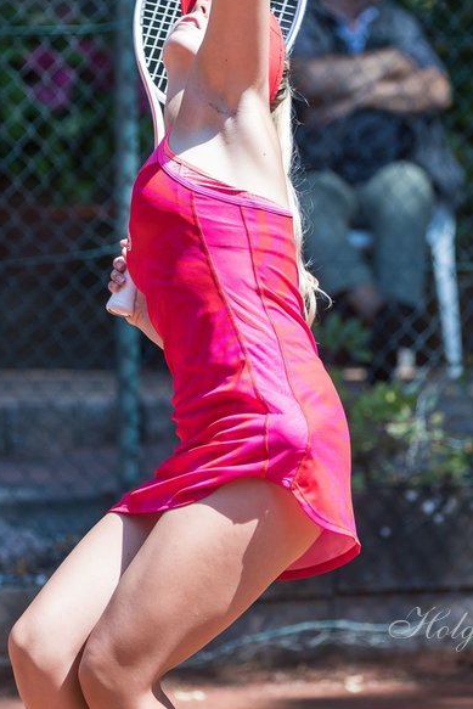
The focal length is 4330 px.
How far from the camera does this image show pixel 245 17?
709 cm

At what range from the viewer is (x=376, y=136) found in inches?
592

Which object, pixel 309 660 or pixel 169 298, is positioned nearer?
pixel 169 298

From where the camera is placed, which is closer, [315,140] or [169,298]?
[169,298]

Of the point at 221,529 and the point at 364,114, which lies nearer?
the point at 221,529

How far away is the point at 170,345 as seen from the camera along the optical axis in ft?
24.0

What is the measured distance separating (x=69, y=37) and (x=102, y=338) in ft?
4.26

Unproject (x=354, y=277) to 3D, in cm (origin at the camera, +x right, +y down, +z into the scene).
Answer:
(40, -26, 1453)

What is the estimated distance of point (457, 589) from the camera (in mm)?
13370

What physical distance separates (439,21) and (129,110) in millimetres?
3329

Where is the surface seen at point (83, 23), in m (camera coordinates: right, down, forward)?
(-0.62, -1.34, 17.48)

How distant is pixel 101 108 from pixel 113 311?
966 cm

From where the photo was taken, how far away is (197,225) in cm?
716

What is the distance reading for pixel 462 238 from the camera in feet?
54.7

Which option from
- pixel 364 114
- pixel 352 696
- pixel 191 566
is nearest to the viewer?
pixel 191 566

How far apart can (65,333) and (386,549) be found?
356 cm

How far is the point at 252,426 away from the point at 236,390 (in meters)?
0.06

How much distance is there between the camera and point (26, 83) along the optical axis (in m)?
16.9

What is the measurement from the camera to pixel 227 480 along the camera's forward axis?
7.12m

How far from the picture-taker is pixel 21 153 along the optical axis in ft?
56.1

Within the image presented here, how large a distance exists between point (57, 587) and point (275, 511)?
40 centimetres

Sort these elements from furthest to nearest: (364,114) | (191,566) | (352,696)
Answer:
(364,114) > (352,696) > (191,566)

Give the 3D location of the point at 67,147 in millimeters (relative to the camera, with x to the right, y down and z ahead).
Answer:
(-676, -826, 17311)
